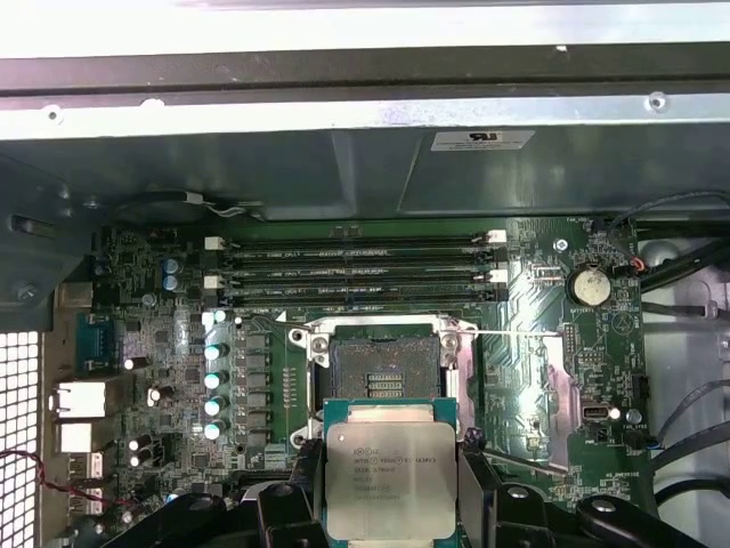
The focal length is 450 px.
[request] From this vantage point, how far off is pixel [251, 405]? Use centimetres.
[reply] Depth: 24 centimeters.
[request] Need depth of the cpu at [389, 468] from the camera. Use centimetres.
[reply] Somewhere near 15 centimeters.
[request] Who's closer to the camera, pixel [258, 56] or the socket at [382, 363]?
[reply] Looks like pixel [258, 56].
[request] Compute the depth of pixel [705, 238] in camera coordinates. Use centimetres.
[reply] Approximately 27 centimeters.
[request] Range to pixel [590, 193]? Use centimetres.
[reply] I'd estimate 21 centimeters.
[request] Estimate the distance from the camera to pixel [376, 178]. Use centimetres.
[reply] 18 centimeters from the camera.
